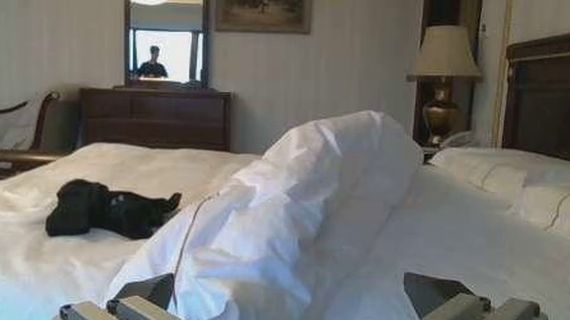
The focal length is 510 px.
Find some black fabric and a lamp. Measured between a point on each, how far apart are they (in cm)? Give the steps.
Black fabric: pixel (88, 205), depth: about 108.8 cm
Lamp: pixel (446, 58), depth: about 289.1 cm
Gap in the image plane: about 160.0 cm
Depth gap = 289.1 - 108.8 = 180.3 cm
Straight-line distance = sqrt(gap in the image plane^2 + depth gap^2) = sqrt(160.0^2 + 180.3^2) = 241.1 cm
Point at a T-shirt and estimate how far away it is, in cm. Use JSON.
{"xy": [148, 68], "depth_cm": 427.7}
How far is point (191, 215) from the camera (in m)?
0.82
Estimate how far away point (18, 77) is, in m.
4.31
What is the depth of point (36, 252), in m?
0.92
